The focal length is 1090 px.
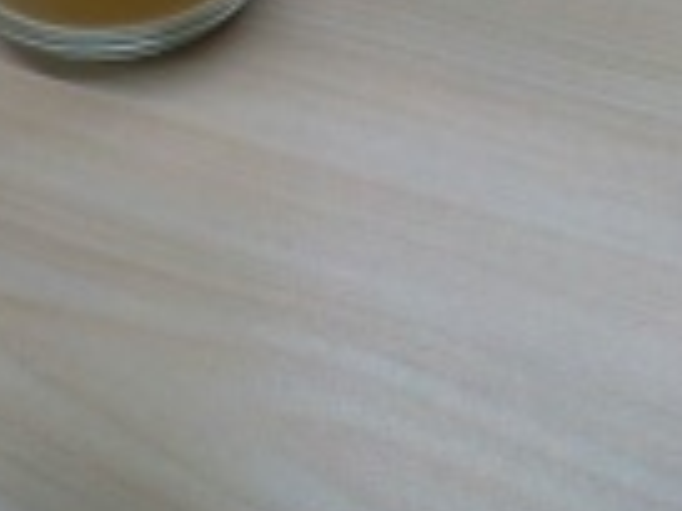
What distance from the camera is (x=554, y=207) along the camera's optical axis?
0.16 metres

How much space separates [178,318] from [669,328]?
0.06 metres

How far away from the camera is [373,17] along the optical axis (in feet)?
0.60

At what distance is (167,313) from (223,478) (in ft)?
0.08

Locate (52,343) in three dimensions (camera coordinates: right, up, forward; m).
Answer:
(-0.038, -0.012, 0.141)

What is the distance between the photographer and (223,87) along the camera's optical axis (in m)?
0.17

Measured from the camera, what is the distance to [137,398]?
0.449ft

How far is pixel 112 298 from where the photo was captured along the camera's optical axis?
0.15 m

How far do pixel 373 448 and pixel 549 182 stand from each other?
5.0 cm

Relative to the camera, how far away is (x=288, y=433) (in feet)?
0.44

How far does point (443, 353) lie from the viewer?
0.471 feet

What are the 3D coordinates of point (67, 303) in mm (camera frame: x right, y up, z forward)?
(-37, -6, 145)

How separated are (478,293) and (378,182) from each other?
0.075ft

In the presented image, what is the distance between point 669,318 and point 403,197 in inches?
1.50

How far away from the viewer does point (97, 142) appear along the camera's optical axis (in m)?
0.16

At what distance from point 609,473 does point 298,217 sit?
5.2cm

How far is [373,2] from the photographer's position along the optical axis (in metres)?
0.19

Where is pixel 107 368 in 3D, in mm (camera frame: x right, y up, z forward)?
(-30, -14, 139)
